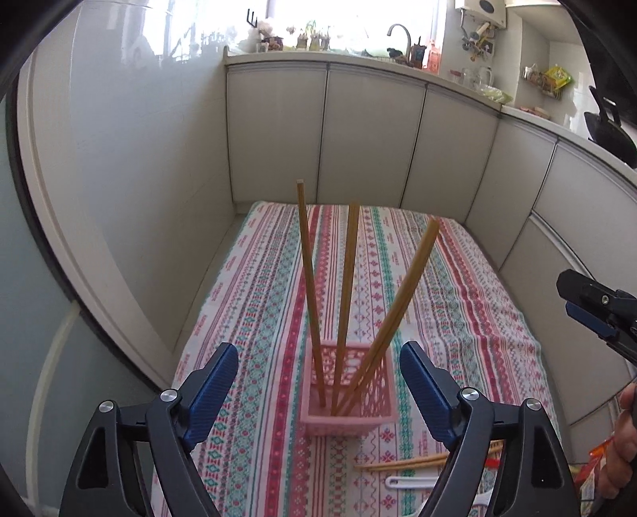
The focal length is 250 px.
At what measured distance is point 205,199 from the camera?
77.7 centimetres

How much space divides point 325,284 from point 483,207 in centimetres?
103.8

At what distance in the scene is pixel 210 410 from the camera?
76mm

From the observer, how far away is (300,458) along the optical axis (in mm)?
216

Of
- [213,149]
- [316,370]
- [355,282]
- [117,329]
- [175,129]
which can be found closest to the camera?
[316,370]

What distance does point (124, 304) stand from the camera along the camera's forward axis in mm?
264

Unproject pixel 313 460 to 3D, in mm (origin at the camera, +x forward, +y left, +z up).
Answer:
(216, 8, -198)

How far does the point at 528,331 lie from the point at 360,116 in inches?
36.38

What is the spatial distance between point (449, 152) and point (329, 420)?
1.15 m

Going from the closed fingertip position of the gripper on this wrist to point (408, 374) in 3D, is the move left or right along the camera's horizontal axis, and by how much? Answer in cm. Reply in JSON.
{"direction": "right", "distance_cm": 4.1}

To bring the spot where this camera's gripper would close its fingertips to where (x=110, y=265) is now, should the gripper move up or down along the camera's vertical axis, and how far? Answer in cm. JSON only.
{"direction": "up", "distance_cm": 5.4}

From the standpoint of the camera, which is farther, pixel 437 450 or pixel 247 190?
pixel 247 190

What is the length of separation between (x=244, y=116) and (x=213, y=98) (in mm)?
180

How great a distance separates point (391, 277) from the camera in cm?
44.3

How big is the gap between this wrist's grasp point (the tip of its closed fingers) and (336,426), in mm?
118

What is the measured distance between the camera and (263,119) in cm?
82.5

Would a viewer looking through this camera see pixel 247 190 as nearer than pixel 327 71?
No

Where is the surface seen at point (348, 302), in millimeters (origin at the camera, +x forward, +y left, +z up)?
(199, -23, -19)

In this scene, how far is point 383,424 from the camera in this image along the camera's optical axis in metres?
0.17

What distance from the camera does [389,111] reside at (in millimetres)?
791

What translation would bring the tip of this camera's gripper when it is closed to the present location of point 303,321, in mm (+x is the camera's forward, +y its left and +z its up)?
(229, 23, -28)

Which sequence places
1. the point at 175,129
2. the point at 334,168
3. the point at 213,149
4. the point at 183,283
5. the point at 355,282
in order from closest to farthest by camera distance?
the point at 355,282
the point at 175,129
the point at 183,283
the point at 213,149
the point at 334,168

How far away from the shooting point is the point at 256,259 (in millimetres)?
447

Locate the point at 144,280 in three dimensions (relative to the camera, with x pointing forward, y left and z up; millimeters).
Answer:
(470, 413, -4)

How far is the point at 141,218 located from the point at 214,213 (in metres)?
0.46

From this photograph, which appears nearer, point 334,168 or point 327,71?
point 327,71

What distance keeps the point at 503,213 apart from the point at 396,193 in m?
0.52
